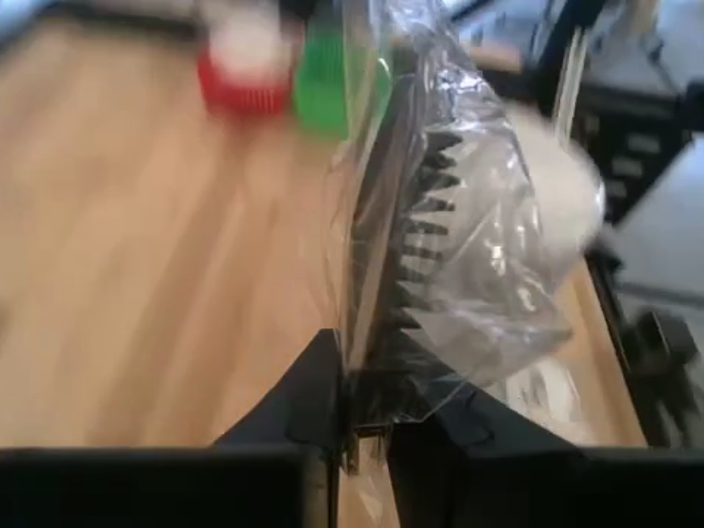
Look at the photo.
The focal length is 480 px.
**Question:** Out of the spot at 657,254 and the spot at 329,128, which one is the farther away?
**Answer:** the spot at 657,254

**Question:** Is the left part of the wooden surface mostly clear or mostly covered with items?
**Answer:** The left part of the wooden surface is mostly clear.

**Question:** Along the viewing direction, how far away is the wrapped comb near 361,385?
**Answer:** approx. 76 mm

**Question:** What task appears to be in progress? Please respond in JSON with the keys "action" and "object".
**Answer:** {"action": "gripping and holding", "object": "black comb in clear plastic wrapping"}

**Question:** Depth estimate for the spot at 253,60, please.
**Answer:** approx. 550 mm

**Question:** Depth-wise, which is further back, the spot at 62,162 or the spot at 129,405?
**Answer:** the spot at 62,162

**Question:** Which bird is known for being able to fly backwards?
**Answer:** The hummingbird

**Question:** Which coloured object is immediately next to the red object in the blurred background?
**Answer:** A green object

